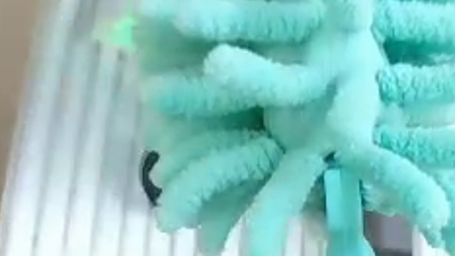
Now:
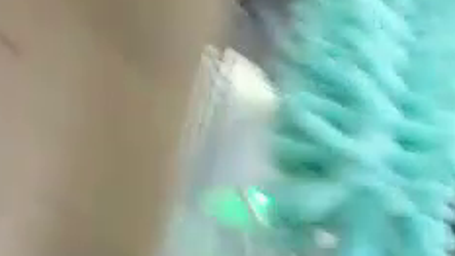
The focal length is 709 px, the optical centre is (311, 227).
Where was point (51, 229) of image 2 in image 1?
out of view
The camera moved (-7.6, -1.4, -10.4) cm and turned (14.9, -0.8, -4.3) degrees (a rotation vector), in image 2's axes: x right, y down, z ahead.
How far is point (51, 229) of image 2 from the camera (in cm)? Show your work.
In image 1: out of view, so can't triangulate
Depth ~ 56.3 cm
